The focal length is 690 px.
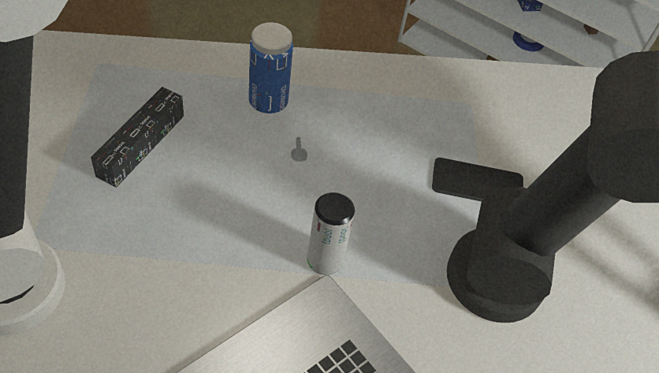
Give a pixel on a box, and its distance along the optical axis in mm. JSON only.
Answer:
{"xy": [137, 136], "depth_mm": 1048}

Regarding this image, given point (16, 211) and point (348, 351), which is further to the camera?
point (348, 351)

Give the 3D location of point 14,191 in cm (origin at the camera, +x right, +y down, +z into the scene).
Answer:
(-33.9, 0.5, 74.6)

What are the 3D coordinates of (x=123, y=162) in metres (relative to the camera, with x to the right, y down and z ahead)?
(-0.307, -0.035, 1.032)

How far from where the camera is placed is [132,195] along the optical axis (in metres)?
1.042

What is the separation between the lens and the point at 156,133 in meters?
1.086

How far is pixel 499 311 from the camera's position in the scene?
3.122 feet

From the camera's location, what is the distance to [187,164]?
108.8 cm

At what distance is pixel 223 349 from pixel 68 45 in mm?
648

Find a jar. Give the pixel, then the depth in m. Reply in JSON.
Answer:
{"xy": [269, 67], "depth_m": 1.082}

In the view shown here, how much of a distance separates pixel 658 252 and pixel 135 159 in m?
0.823

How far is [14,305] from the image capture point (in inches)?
34.55

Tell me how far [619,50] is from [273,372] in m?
1.876

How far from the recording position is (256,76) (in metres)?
1.106

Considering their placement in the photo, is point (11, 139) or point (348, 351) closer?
point (11, 139)

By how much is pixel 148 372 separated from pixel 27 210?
31.7cm

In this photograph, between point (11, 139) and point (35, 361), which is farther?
point (35, 361)

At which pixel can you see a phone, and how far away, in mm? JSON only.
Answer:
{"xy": [470, 179], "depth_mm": 1122}

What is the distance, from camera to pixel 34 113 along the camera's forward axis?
1117 mm

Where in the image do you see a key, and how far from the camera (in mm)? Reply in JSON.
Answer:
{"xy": [299, 152], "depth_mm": 1124}

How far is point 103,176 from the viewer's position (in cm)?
103.9
